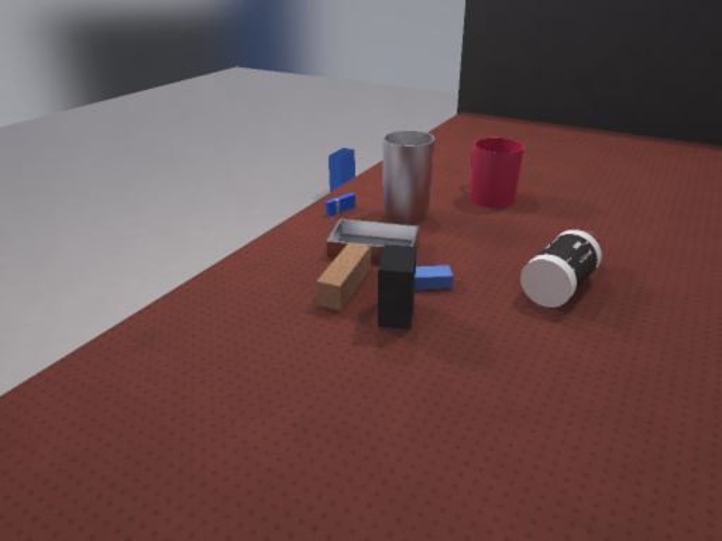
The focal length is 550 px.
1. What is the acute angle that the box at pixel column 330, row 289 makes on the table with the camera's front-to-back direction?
21°.
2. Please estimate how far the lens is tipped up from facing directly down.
59°.
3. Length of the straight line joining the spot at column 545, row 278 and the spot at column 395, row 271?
19.4cm.
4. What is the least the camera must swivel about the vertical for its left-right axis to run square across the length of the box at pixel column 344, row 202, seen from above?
52°.
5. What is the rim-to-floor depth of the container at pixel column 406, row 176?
12.5cm.
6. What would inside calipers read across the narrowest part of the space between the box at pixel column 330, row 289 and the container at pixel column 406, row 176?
14.9cm.
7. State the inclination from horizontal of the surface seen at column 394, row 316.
90°.
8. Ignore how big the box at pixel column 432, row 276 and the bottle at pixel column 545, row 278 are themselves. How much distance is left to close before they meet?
8.4cm.
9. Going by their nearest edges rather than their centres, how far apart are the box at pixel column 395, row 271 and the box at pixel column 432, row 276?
2.4cm.
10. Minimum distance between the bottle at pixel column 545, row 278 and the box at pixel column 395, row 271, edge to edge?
13.3cm.
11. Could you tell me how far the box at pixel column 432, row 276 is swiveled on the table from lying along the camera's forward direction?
87°.
